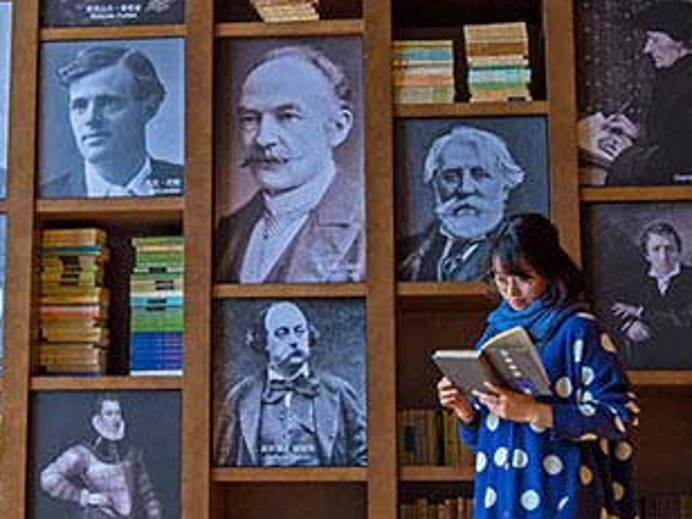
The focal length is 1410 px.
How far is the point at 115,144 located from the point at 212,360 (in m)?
0.72

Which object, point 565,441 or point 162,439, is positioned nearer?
point 565,441

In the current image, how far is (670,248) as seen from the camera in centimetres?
410

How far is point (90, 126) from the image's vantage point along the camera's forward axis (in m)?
4.23

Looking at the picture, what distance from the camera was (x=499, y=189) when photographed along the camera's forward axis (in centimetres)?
413

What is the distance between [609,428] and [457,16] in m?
1.97

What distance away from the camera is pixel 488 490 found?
3101 mm

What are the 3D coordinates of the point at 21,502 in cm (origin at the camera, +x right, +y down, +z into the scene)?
(-94, 70, 402)

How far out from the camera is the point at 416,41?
4264 mm

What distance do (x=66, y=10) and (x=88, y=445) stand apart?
1331mm

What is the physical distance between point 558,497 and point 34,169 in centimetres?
200

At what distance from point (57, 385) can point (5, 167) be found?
0.69m

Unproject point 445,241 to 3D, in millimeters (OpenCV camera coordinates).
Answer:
(290, -51, 4126)

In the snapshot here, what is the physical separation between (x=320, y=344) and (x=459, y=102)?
0.84m

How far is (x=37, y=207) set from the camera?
4.18m

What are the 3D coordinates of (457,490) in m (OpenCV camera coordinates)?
(0.33, 0.70, 4.23)

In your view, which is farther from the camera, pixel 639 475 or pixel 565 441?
pixel 639 475

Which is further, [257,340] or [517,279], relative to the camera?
[257,340]

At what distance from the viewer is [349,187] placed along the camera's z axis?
4.18 meters

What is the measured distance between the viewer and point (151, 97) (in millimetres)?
4242

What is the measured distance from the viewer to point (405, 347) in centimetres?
439
